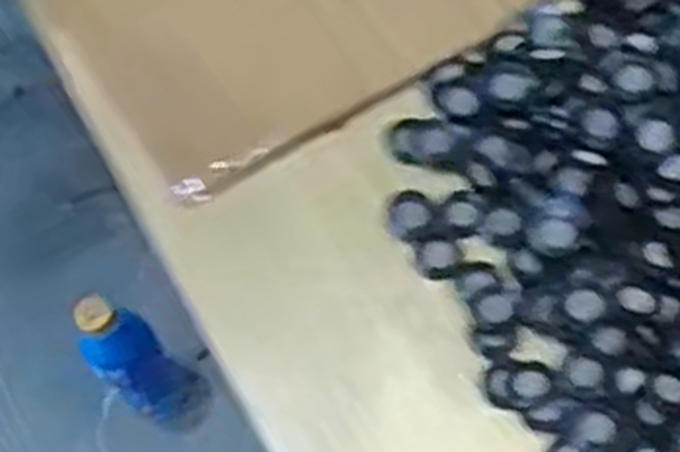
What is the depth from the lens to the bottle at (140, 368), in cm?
106.8
